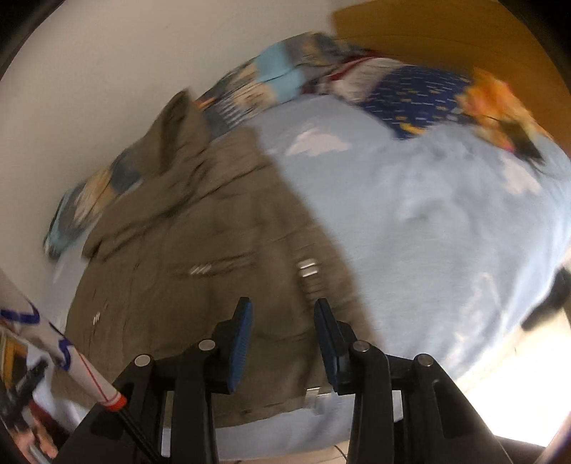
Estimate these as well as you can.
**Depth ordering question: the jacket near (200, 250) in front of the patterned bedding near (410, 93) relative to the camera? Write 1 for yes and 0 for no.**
1

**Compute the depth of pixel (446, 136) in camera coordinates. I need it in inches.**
I'd estimate 11.9 inches.

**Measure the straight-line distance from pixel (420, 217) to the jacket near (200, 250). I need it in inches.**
The distance is about 10.8 inches.

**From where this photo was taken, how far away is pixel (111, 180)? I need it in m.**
About 0.647 meters.

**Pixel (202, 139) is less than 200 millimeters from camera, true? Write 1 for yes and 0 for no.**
0

